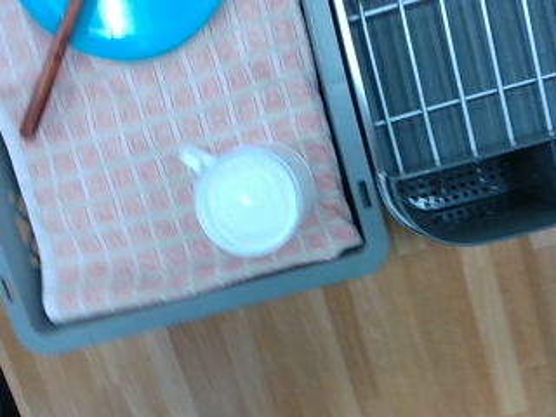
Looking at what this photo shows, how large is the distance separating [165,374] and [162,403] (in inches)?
1.30

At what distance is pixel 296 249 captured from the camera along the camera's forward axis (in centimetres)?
39.8

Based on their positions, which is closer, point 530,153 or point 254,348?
point 530,153

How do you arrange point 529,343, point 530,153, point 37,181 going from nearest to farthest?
point 530,153, point 37,181, point 529,343

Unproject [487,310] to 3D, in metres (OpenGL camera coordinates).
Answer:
(0.191, -0.097, -0.510)

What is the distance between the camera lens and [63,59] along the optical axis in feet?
1.330

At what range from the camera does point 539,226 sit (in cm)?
33.7

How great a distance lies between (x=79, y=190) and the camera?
16.57 inches

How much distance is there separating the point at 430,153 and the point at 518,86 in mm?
85

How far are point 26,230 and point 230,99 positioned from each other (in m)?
0.201

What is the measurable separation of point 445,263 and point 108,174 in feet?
1.022

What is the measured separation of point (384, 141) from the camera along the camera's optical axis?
0.446m

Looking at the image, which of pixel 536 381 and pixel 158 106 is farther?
pixel 536 381

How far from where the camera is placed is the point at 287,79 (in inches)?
15.11

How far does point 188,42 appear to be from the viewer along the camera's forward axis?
39.3cm

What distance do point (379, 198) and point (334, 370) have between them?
222mm

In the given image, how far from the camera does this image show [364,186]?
37.7 centimetres

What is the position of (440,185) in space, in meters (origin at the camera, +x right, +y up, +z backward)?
(0.127, 0.019, -0.440)

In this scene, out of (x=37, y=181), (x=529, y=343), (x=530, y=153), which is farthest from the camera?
(x=529, y=343)

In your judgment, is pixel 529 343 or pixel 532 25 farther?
pixel 529 343

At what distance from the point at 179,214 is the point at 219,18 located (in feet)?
0.488

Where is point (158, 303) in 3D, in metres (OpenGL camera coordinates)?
(-0.098, -0.073, -0.409)

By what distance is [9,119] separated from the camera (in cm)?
42.0
